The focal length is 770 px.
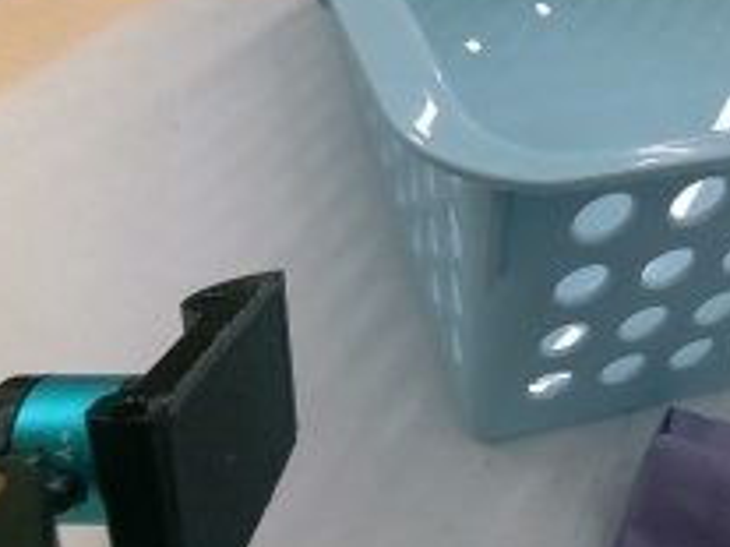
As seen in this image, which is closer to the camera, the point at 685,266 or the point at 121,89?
the point at 685,266

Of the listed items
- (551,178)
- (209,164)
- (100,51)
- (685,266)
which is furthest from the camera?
(100,51)

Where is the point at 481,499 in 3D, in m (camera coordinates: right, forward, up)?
(0.023, 0.146, -0.044)

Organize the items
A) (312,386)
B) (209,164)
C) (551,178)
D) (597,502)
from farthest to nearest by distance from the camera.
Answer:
(209,164) > (312,386) > (597,502) > (551,178)

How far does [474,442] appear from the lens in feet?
0.507

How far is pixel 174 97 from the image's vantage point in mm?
233

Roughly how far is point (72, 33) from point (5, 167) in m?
0.063

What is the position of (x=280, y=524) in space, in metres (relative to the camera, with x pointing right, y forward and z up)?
(-0.015, 0.145, -0.047)

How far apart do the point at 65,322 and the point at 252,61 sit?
10.5cm

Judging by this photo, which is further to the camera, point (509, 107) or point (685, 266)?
point (509, 107)

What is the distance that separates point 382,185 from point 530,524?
0.328 feet

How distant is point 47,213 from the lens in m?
0.202

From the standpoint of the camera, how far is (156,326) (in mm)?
177

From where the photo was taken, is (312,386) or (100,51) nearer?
(312,386)

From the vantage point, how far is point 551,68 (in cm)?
23.2

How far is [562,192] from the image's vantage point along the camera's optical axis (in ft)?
0.333

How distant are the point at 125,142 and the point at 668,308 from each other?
0.502 feet

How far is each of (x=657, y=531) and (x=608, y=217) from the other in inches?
2.38

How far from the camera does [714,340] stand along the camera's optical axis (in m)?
0.141

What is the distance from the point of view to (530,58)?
23.5 centimetres

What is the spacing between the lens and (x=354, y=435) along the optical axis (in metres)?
0.157

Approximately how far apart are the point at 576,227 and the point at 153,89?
161 mm

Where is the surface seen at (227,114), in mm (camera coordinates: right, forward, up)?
(-38, 228, 45)
